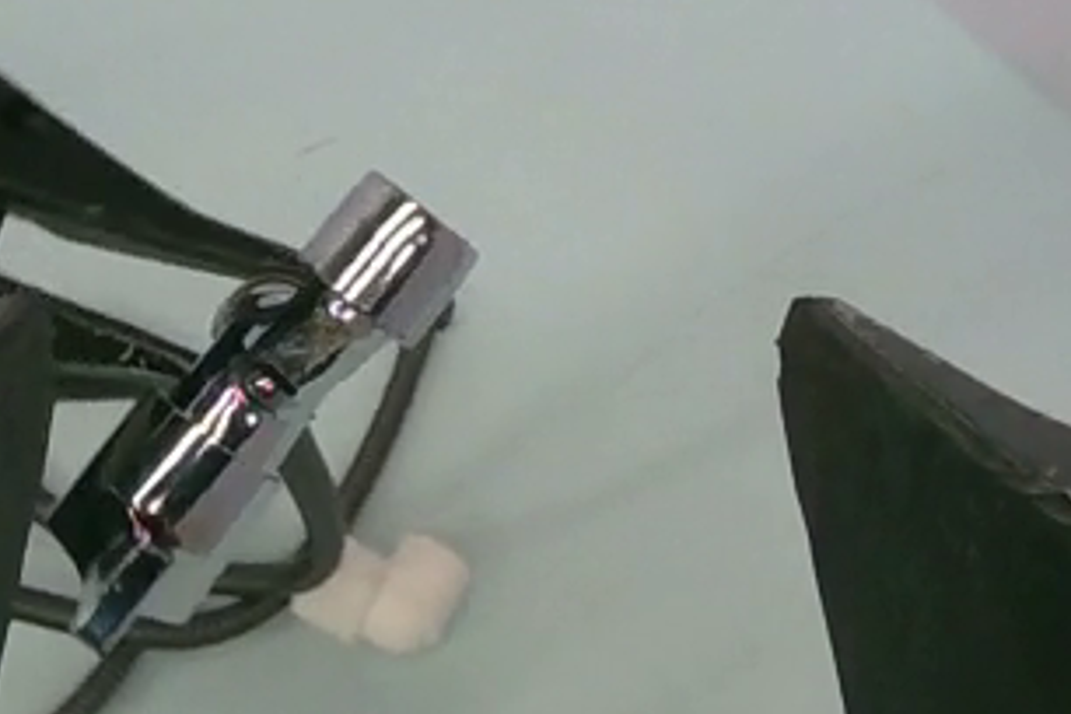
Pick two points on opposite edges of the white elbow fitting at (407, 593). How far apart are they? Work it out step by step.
Real span ~ 5.4 cm
Opposite edges: (330, 576), (460, 606)
Span in the image = sqrt((460 - 330)**2 + (606 - 576)**2) = 133 px
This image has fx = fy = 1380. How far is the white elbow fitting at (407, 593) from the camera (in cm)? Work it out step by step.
Depth = focal length * real span / span in the image = 1380 * 5.4 / 133 = 56.0 cm
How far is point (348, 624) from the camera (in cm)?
54.4
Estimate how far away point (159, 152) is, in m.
0.726
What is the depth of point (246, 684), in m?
0.551
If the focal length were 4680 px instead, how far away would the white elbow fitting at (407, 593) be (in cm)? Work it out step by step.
Depth = focal length * real span / span in the image = 4680 * 5.4 / 133 = 190.0 cm
